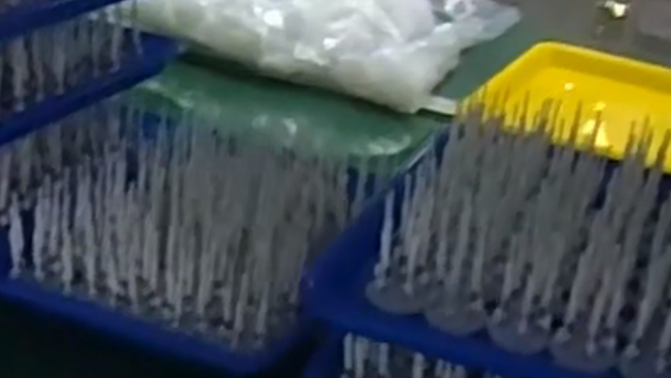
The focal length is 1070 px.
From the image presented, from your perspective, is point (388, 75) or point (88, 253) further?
point (388, 75)

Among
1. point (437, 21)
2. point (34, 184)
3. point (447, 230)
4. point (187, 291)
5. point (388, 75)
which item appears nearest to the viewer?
point (447, 230)

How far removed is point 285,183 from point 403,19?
481 mm

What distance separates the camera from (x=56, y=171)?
34.06 inches

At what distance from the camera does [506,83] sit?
3.942 ft

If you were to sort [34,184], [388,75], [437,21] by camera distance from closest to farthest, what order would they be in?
[34,184] → [388,75] → [437,21]

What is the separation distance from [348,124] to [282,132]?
0.255 ft

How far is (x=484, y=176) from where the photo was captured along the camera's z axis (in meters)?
0.70

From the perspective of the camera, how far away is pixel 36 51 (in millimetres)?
865

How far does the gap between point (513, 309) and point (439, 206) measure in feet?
0.27

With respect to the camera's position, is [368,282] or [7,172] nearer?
[368,282]

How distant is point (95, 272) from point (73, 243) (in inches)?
1.17

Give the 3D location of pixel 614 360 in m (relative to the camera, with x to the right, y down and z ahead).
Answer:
(0.163, 0.100, 0.617)

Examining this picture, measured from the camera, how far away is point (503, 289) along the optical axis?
63.7 cm

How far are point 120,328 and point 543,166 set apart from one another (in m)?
0.32

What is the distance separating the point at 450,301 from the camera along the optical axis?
0.65 metres

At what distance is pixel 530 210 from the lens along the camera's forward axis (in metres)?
0.67

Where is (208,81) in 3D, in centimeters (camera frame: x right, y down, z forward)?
(-15.1, -12.7, 127.8)

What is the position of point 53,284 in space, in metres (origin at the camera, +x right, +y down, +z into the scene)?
(-0.199, 0.067, 0.771)

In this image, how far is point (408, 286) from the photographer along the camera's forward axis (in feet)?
2.17

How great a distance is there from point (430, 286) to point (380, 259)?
0.04m

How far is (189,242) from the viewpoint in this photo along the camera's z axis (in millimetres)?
761
